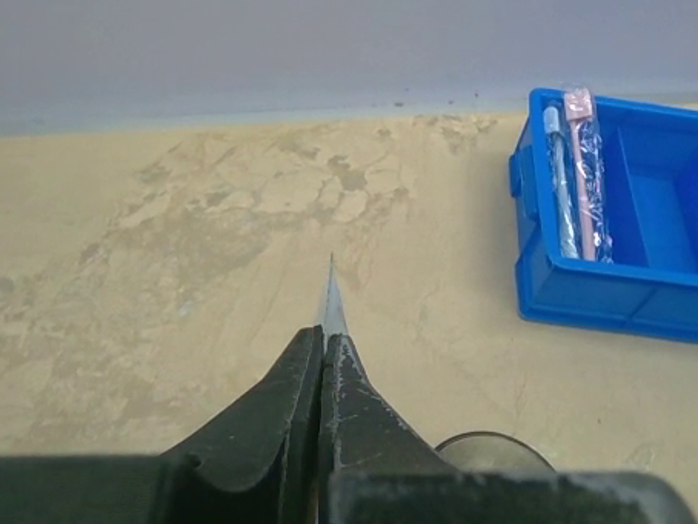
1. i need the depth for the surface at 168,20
53.0 cm
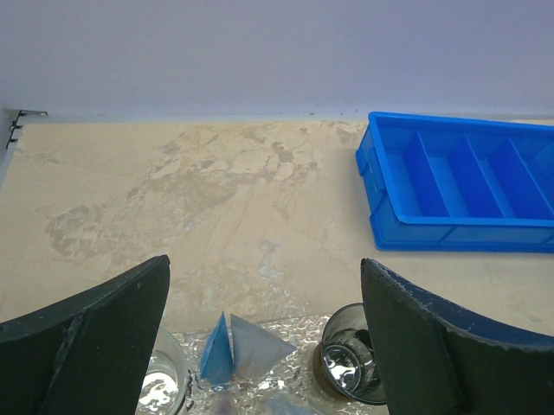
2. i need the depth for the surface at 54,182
46.7 cm
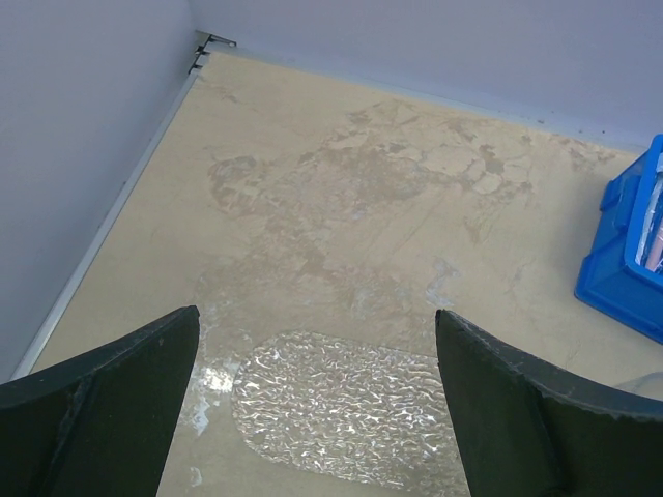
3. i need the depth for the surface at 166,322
12.2 cm
